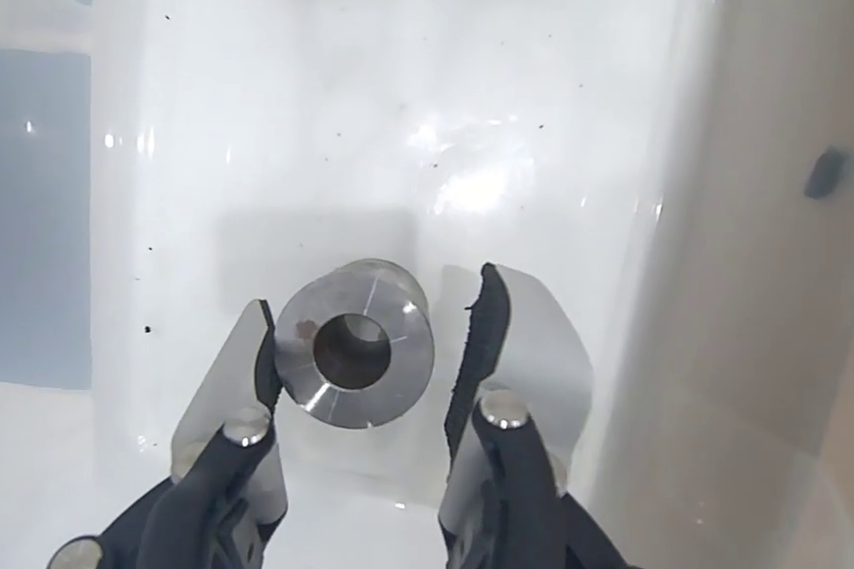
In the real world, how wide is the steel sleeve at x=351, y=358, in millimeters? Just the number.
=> 37
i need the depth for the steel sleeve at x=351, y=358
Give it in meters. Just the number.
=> 0.116
